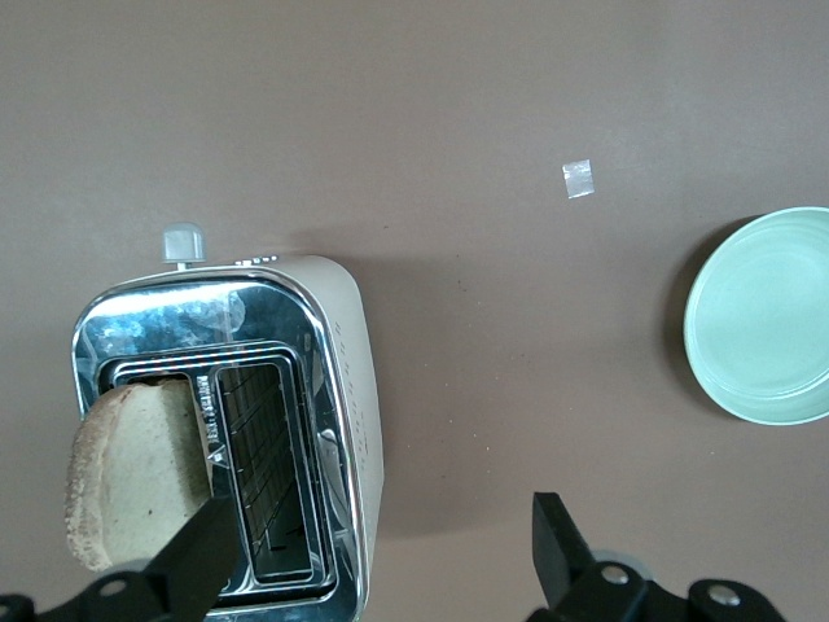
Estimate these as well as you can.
If the gripper closed right now aiming at the toaster, on which side of the gripper, from the camera's view, would the toaster be left behind, left or right? left
If the gripper needs to reach the toaster, does it go right or left from the camera's viewpoint? left
